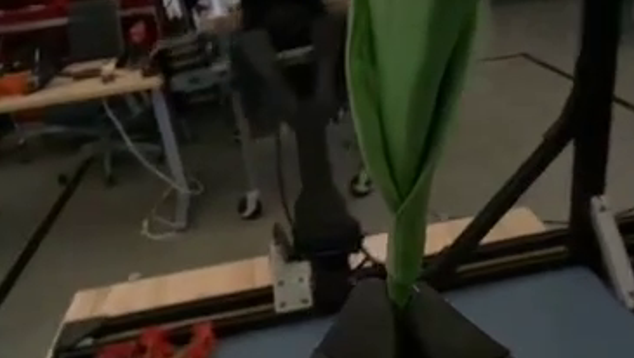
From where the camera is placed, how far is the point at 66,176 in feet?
13.000

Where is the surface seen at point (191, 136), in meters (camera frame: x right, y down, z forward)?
(-0.935, -0.314, 4.342)

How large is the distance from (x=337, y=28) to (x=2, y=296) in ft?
9.100

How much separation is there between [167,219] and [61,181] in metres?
1.186

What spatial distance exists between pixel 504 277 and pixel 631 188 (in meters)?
2.246

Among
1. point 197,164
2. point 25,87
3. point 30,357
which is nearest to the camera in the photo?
point 30,357

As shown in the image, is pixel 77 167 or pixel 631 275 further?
pixel 77 167

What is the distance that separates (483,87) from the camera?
14.442ft

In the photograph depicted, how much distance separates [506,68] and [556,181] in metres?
2.392

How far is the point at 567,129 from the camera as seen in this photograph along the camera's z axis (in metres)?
0.709

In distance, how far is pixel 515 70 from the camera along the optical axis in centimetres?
475.0

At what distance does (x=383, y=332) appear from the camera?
80 millimetres

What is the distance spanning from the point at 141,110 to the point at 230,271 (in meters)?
3.169

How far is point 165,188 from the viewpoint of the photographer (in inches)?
139.99

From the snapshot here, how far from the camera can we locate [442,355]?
0.074 metres

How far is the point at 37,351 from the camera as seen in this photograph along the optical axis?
223.6 cm

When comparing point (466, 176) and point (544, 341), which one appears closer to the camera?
point (544, 341)

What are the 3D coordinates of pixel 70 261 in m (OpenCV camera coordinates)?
(-1.233, 0.418, 2.878)

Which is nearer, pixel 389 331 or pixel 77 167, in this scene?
pixel 389 331

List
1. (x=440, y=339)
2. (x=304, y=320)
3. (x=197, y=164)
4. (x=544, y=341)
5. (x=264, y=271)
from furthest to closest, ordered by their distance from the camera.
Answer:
(x=197, y=164), (x=264, y=271), (x=304, y=320), (x=544, y=341), (x=440, y=339)

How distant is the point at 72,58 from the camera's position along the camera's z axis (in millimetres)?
3387

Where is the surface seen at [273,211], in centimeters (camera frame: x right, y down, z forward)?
(-23.1, 17.8, 307.4)

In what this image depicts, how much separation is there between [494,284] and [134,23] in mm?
3521
